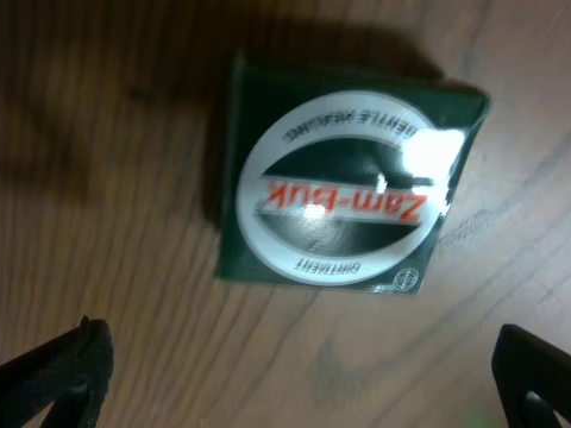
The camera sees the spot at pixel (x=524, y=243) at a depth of 14.7 centimetres.
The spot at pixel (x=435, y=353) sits 17.2 centimetres from the camera.
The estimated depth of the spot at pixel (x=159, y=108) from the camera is 11.0 centimetres.
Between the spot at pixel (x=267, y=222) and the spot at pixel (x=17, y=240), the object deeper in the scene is the spot at pixel (x=17, y=240).
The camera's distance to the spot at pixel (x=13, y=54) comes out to 10.0 centimetres.
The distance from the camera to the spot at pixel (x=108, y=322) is 14.5 centimetres.
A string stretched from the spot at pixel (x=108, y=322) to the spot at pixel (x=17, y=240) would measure 4.2 centimetres.
